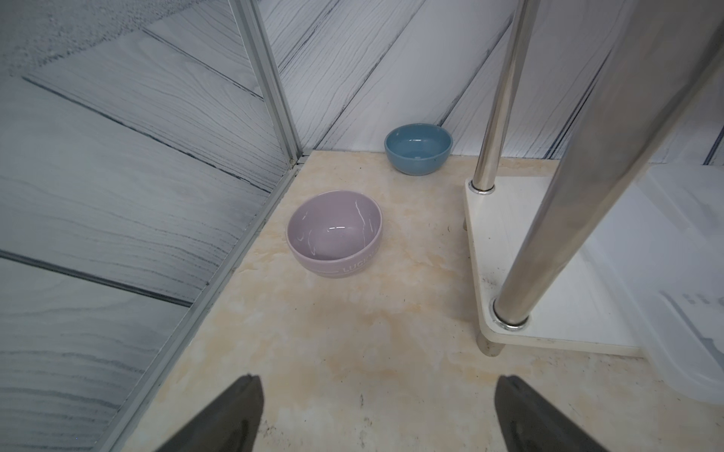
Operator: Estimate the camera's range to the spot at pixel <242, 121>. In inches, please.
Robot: Around 17.0 inches.
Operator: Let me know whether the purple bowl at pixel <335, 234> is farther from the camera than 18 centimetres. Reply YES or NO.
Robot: YES.
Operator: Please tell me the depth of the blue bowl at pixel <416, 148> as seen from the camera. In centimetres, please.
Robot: Around 47.5 centimetres.
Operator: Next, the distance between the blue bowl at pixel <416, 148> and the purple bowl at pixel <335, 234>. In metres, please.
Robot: Around 0.246 metres.
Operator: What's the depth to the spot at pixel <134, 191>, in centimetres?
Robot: Around 29.4 centimetres.
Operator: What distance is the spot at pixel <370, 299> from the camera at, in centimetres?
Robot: Around 29.4 centimetres.
